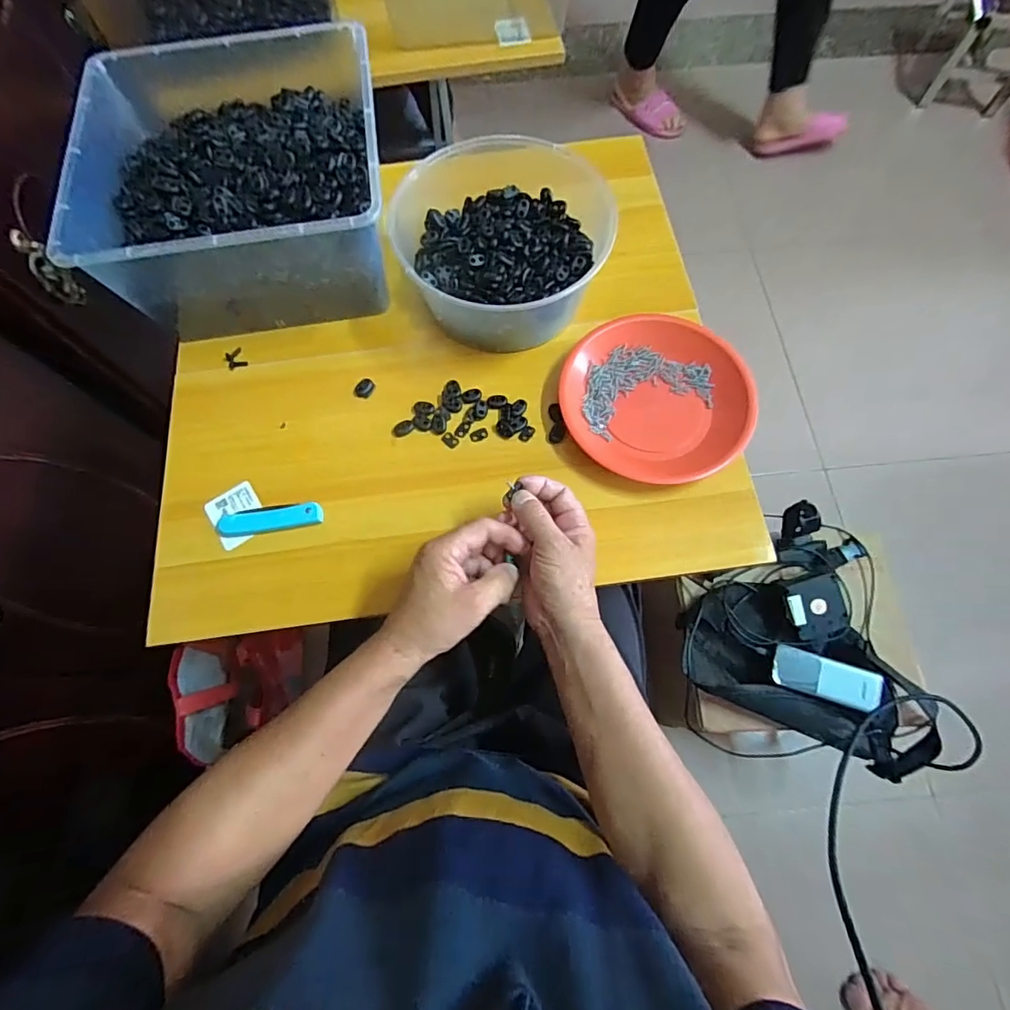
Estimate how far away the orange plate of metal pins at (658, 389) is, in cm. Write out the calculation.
Opposite edges: (558, 399), (757, 399)
Real span across the line of sight ~ 20.7 cm
Apparent span = 757 - 558 = 199 px
Focal length ~ 510 px
Distance from the camera = focal length * real span / apparent span = 510 * 20.7 / 199 = 53.1 cm
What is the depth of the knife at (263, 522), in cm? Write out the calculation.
Opposite edges: (215, 528), (322, 510)
Real span across the line of sight ~ 10.7 cm
Apparent span = sqrt((322 - 215)**2 + (528 - 510)**2) = 109 px
Distance from the camera = focal length * real span / apparent span = 510 * 10.7 / 109 = 50.1 cm
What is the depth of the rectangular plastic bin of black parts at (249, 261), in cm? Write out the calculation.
Opposite edges: (53, 203), (382, 203)
Real span across the line of sight ~ 36.6 cm
Apparent span = 382 - 53 = 329 px
Distance from the camera = focal length * real span / apparent span = 510 * 36.6 / 329 = 56.7 cm
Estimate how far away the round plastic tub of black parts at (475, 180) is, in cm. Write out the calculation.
Opposite edges: (385, 222), (618, 222)
Real span across the line of sight ~ 25.2 cm
Apparent span = 618 - 385 = 233 px
Distance from the camera = focal length * real span / apparent span = 510 * 25.2 / 233 = 55.2 cm
